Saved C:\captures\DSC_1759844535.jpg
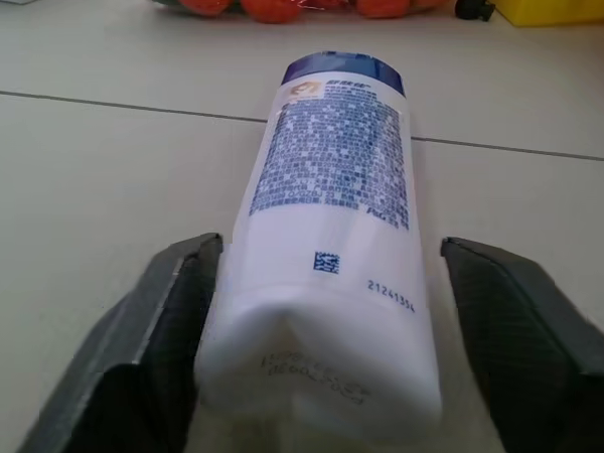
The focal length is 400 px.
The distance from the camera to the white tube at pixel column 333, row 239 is 7.7 cm.
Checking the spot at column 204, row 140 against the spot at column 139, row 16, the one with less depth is the spot at column 204, row 140.
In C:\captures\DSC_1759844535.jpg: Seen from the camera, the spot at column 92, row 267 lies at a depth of 10.6 cm.
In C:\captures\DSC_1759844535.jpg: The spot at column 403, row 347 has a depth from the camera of 6.6 cm.
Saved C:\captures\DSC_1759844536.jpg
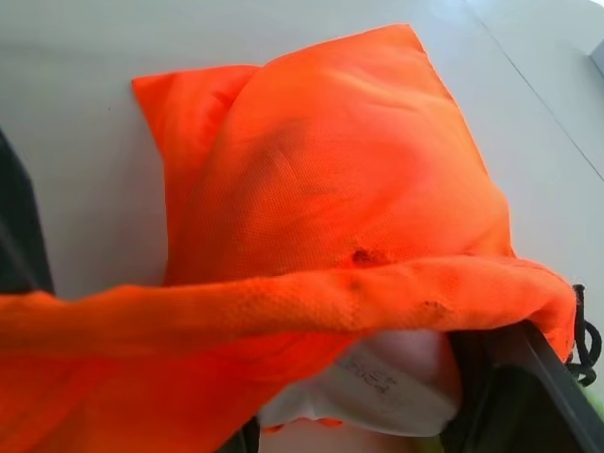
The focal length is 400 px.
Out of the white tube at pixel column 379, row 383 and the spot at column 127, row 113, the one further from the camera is the spot at column 127, row 113.
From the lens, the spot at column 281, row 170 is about 8.3 cm away.
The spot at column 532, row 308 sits 6.3 cm from the camera.
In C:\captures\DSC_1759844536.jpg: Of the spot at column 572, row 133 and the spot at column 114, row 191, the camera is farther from the spot at column 572, row 133.
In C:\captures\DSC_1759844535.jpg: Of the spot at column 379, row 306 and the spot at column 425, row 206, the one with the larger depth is the spot at column 425, row 206.
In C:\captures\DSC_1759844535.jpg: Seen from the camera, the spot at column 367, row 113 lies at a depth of 11.8 cm.
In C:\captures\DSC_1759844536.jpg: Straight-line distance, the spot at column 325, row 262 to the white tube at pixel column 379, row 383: 2.4 cm.
